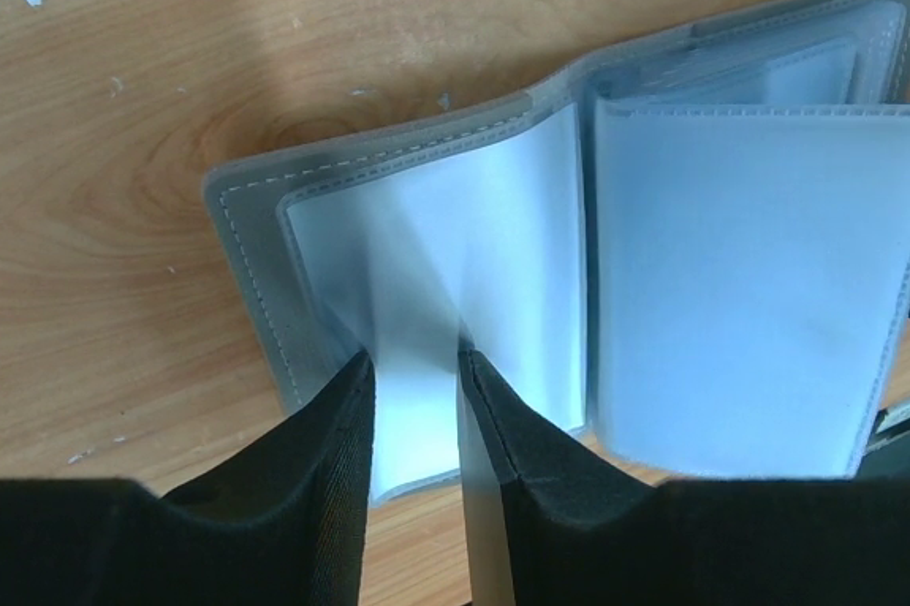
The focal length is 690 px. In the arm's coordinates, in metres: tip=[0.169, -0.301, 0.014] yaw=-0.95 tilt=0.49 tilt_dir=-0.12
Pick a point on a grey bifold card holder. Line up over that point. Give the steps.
Grey bifold card holder: at (651, 223)
Spot straight below the gripper: (415, 359)
Error right in the picture ~ 0.048 m
Error up in the picture ~ 0.030 m
Picture right, in the arm's axes = (cos(yaw), sin(yaw)) = (cos(-0.95), sin(-0.95)) = (0.582, -0.813)
Picture up, in the arm's axes = (-sin(yaw), cos(yaw)) = (0.813, 0.582)
Move = error right * picture right + error up * picture up = 0.048 * (0.582, -0.813) + 0.030 * (0.813, 0.582) = (0.052, -0.022) m
Goal = tip + move = (0.169, -0.301) + (0.052, -0.022) = (0.221, -0.323) m
Length of the move = sqrt(0.052**2 + (-0.022)**2) = 0.056 m
Lined up before moving (within 0.02 m)? 0.056 >= 0.02, so no
